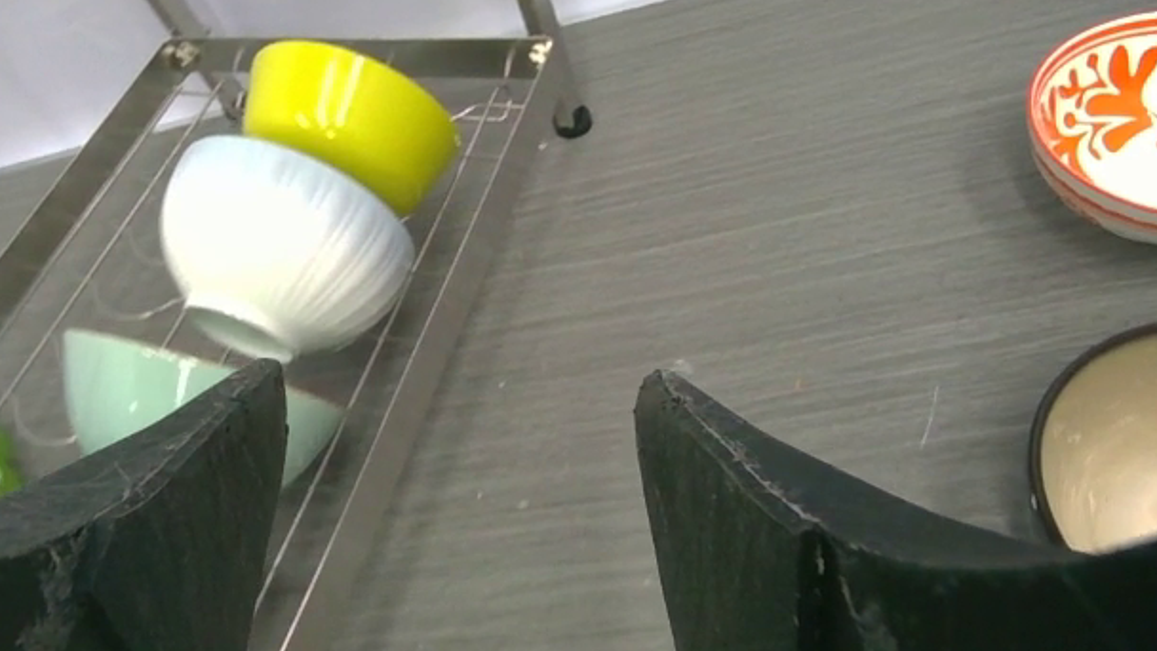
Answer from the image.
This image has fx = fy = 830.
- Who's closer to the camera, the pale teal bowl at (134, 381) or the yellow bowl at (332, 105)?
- Pretty sure it's the pale teal bowl.
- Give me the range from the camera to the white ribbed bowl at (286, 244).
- It's about 330mm away.
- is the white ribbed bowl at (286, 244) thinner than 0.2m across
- yep
